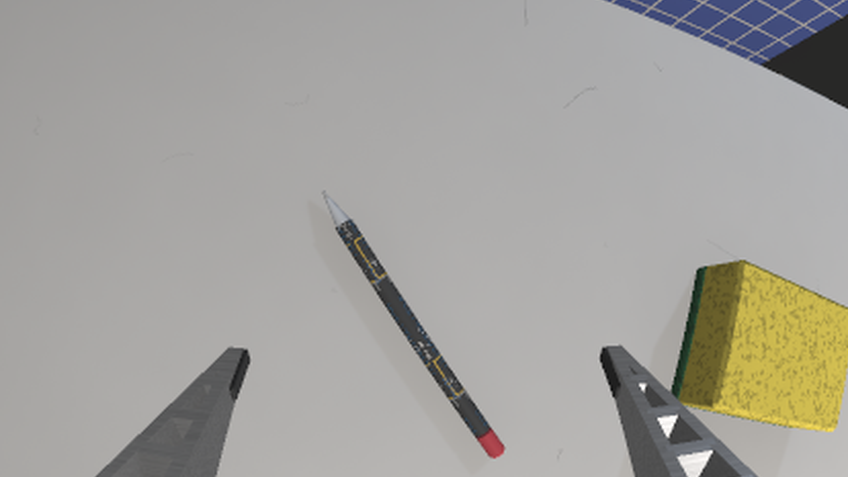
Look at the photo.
[request] What direction, left or right, puts the gripper in line with the sponge?
[reply] In this image, the sponge sits on the gripper's right.
[request] Forward gap along the gripper's axis between gripper tips and the pen? Use centimetres.
[reply] In the gripper's forward direction, the gap from the tips to the pen measures 4.8 centimeters.
[request] From the wrist camera, does the spot at [238, 283] show up left or right of the gripper?
[reply] To reach the spot at [238, 283], the hand has to go left.
[request] Depth of the sponge from the viewer? Use centimetres.
[reply] From where the picture was taken, the sponge is about 20.1 centimeters away.
